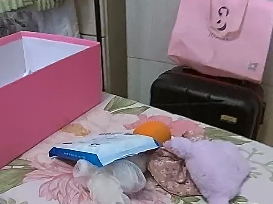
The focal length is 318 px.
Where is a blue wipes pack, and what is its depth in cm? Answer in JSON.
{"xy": [107, 149], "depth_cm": 33.4}
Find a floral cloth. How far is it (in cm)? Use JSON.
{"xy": [168, 167], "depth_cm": 35.3}
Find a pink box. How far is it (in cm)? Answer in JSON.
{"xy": [18, 114], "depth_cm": 41.0}
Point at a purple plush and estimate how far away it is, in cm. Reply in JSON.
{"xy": [218, 172], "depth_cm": 32.3}
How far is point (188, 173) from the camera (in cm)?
36.0
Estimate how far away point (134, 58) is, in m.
1.217
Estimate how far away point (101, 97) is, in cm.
55.8
